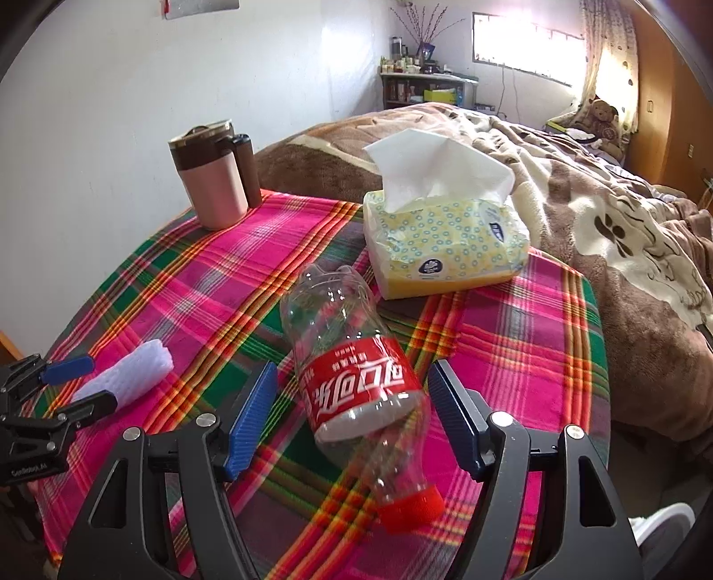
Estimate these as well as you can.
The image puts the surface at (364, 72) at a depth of 1513 mm.
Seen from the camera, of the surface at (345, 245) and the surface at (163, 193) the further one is the surface at (163, 193).
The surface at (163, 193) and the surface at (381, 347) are 1196 mm apart.
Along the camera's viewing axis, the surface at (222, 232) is 307 mm out.
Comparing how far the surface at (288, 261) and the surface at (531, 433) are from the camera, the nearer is the surface at (531, 433).
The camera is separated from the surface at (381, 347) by 123 mm.
